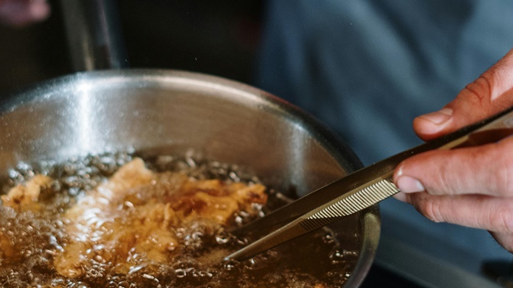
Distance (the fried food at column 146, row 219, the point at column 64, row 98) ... 3 inches
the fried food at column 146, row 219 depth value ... 17 inches
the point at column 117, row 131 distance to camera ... 19 inches
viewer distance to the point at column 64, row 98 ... 18 inches
